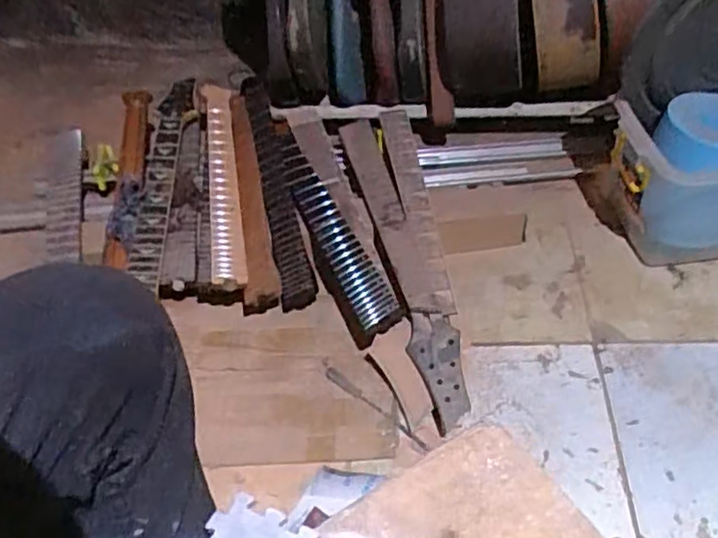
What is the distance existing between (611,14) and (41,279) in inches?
42.40

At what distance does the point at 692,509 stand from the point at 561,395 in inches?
9.59

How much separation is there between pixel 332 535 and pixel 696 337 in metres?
0.813

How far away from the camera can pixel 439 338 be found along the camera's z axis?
0.990 m

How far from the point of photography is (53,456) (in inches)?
15.28

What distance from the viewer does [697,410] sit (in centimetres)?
94.3

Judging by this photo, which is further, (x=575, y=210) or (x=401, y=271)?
(x=575, y=210)

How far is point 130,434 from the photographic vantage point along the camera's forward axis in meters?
0.419

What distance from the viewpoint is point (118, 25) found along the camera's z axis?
1.873m

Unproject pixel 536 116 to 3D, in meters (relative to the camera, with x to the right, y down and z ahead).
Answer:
(0.373, -0.319, 1.360)

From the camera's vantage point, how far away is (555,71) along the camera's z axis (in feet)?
4.104

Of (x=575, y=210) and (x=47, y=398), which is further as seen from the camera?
(x=575, y=210)

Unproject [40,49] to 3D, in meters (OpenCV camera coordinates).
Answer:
(-0.784, -0.540, 1.742)

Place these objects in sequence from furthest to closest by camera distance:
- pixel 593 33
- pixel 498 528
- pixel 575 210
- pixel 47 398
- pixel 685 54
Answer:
pixel 575 210 → pixel 593 33 → pixel 685 54 → pixel 498 528 → pixel 47 398

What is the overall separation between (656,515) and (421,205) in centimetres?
63.2

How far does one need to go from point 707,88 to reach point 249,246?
2.625ft

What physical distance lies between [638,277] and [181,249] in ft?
2.624

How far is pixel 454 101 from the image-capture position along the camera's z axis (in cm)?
131.4

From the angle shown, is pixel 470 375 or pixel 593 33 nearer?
pixel 470 375

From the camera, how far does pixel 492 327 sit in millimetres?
1092

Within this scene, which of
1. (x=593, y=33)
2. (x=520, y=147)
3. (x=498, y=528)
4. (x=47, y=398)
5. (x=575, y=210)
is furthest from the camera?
(x=520, y=147)

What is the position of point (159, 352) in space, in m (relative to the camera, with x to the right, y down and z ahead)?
(-0.126, 0.054, 0.428)

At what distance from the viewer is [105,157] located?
4.279 ft
